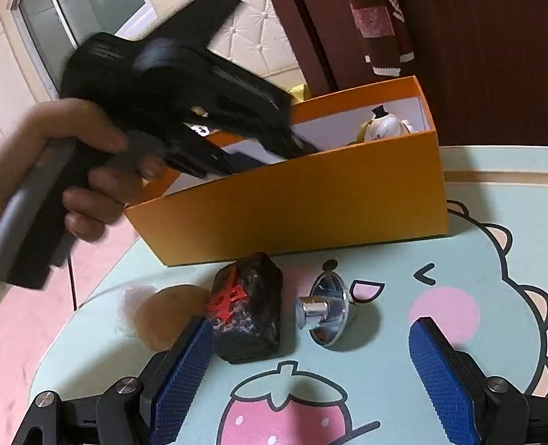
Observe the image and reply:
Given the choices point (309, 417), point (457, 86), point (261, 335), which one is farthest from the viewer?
point (457, 86)

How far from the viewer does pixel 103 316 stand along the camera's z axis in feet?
0.843

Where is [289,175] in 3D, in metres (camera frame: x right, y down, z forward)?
(0.008, -0.026, 0.171)

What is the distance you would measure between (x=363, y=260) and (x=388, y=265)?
0.017 m

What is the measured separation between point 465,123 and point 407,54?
22.5cm

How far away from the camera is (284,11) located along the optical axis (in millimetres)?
635

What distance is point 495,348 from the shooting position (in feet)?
0.326

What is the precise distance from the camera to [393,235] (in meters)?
0.176

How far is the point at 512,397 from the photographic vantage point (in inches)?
2.07

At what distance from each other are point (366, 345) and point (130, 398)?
10.7 centimetres

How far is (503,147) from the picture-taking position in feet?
0.662

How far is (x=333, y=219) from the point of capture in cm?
18.2

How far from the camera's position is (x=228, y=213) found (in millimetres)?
204

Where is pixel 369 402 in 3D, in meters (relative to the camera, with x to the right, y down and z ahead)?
(0.039, 0.075, 0.110)

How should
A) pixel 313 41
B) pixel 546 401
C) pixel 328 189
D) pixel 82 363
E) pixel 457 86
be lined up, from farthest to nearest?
pixel 313 41, pixel 457 86, pixel 82 363, pixel 328 189, pixel 546 401

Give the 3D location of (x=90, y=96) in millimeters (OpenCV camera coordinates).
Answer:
(-98, -67, 135)

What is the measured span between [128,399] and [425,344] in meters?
0.093

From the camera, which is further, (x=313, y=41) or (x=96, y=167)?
(x=313, y=41)

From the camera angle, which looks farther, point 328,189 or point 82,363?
point 82,363

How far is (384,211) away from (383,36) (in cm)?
53.8

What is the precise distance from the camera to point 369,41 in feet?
1.783

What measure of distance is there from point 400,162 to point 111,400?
0.506 ft
